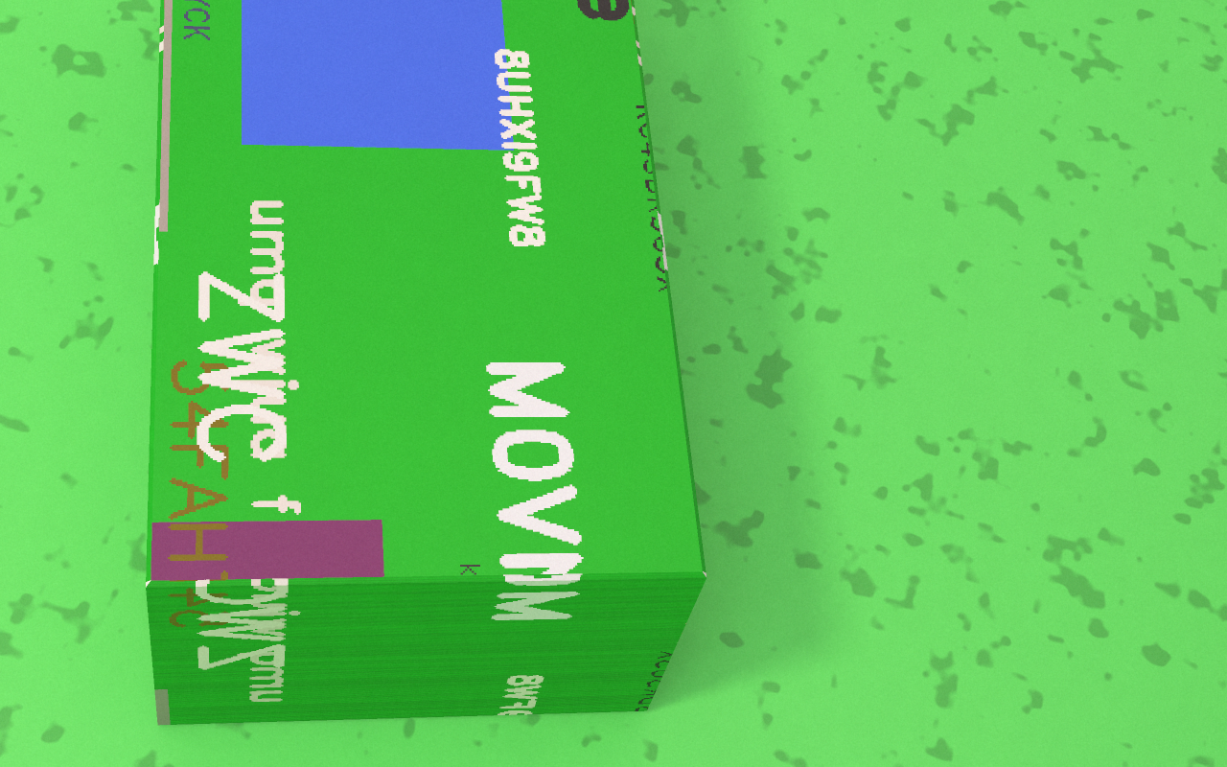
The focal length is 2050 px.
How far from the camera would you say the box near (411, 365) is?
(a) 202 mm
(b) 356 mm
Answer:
b
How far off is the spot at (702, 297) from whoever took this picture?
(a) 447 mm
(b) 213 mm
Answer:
a
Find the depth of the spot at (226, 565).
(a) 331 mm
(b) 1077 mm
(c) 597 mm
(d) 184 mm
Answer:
a
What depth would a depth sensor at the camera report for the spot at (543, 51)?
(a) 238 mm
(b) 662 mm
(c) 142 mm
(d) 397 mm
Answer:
d
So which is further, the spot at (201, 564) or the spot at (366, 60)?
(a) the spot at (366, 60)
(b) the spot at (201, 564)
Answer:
a
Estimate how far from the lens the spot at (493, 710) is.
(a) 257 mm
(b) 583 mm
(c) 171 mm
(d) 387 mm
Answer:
d
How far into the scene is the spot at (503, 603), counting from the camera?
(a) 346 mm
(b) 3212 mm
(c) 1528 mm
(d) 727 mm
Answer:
a
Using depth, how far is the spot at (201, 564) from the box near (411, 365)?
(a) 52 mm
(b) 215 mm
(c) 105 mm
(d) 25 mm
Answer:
a
